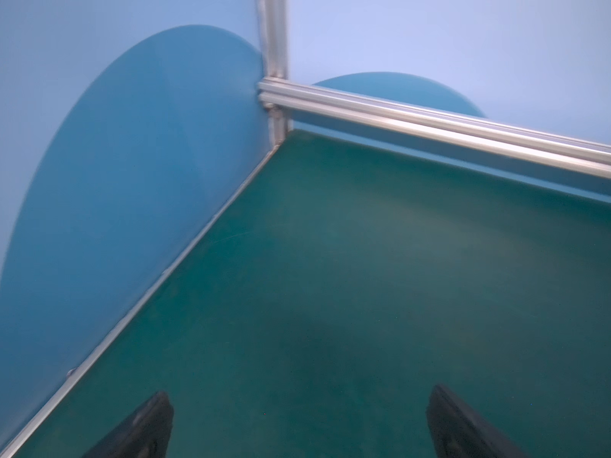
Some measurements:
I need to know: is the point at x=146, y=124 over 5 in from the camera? Yes
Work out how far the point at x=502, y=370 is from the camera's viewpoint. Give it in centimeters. Around 25.8 cm
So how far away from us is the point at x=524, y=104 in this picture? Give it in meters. Around 0.378 m
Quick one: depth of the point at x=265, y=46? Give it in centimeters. Around 42.5 cm
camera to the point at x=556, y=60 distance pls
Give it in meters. Around 0.339 m
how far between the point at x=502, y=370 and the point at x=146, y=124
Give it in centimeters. Around 45.0 cm
